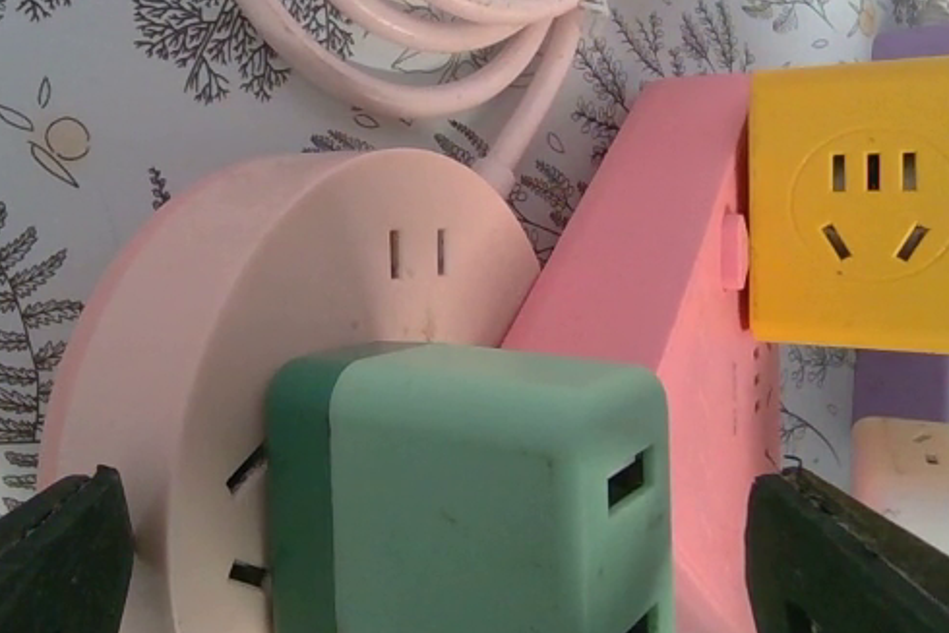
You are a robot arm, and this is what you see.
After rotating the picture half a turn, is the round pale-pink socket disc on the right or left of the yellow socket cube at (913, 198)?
Right
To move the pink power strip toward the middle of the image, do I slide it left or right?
Left
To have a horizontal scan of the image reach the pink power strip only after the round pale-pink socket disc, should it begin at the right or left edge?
Left
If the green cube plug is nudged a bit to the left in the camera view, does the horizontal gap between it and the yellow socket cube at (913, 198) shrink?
No
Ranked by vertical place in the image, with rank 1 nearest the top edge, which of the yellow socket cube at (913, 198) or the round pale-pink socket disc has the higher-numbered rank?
The round pale-pink socket disc
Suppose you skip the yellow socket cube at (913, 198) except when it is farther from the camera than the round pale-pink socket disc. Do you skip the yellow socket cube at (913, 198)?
No
